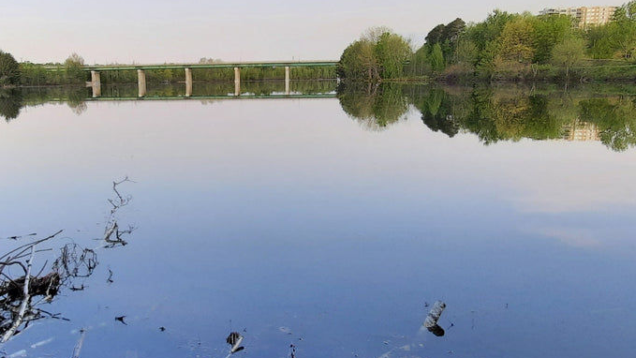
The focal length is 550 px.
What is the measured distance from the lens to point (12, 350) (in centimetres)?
631

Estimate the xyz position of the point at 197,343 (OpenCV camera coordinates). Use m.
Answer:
(-1.60, 2.12, 6.88)

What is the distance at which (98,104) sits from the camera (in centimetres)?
6049

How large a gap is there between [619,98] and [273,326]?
5746 cm

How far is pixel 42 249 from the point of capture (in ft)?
32.1

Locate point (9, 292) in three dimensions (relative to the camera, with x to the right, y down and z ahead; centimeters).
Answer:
(-478, 176, 784)

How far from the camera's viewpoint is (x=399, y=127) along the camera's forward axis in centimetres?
3400

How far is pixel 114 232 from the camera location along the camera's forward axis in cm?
1143

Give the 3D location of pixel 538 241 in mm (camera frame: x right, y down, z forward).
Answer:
(4301, 1263, 11809)

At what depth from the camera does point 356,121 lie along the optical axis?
38.6 metres

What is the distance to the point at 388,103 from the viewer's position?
2307 inches

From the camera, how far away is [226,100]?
6982cm

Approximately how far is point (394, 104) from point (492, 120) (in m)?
20.7

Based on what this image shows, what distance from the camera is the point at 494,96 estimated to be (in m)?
64.7
